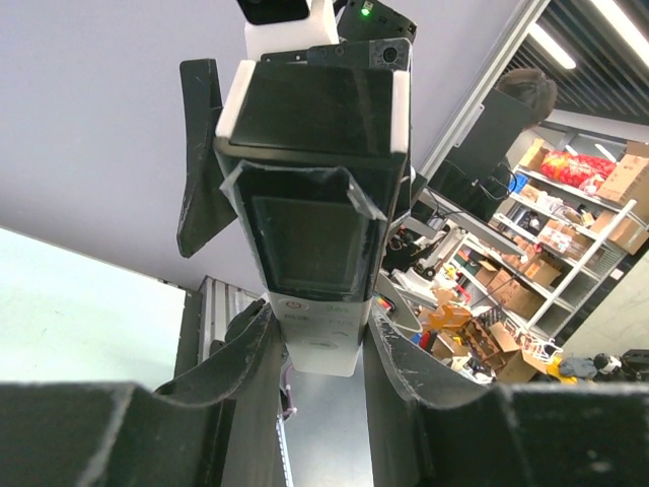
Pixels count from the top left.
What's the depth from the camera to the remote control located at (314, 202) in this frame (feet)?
Maybe 0.2 ft.
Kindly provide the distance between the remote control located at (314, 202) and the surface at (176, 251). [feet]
Roughly 2.6 ft in a straight line.
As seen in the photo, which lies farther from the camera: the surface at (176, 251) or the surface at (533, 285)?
Probably the surface at (533, 285).
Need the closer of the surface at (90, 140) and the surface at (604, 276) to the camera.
The surface at (90, 140) is closest.
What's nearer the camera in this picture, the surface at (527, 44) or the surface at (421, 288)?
The surface at (421, 288), it seems.
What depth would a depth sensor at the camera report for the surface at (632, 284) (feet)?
Approximately 12.0 ft.
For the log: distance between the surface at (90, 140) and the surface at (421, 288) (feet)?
Roughly 3.9 ft in a straight line.
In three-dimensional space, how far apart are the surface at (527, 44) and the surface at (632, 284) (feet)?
The distance is about 8.1 ft.
